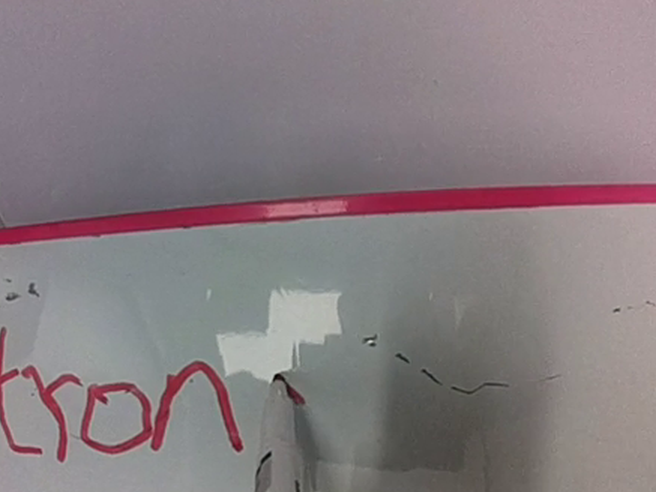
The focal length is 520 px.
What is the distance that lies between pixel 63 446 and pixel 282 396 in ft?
0.283

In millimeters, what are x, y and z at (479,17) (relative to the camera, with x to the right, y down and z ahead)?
(134, -198, 409)

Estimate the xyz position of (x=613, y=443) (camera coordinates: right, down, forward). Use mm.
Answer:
(88, 58, 134)

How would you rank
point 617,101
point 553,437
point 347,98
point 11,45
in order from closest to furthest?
point 553,437 → point 617,101 → point 347,98 → point 11,45

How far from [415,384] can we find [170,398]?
0.075 meters

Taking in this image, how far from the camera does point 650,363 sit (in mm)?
134

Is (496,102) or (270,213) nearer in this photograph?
(270,213)

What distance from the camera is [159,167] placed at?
23.83 inches

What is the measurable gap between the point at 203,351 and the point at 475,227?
8.8cm

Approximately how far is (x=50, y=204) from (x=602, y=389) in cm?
76.3

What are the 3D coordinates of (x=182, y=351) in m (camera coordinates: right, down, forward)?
(-0.044, 0.032, 0.151)

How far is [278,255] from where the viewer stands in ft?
0.486

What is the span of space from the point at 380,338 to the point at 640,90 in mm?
408

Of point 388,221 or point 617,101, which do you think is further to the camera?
point 617,101

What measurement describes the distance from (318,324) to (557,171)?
16.25 inches

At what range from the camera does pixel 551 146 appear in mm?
462

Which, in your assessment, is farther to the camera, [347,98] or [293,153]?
[293,153]

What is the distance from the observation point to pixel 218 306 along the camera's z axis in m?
0.150

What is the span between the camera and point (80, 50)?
20.39 inches

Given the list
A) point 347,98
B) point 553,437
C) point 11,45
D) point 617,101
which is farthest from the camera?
point 11,45

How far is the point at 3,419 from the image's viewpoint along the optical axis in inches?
6.24

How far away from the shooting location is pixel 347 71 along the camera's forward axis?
0.474 metres

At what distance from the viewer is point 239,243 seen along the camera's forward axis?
0.150 metres
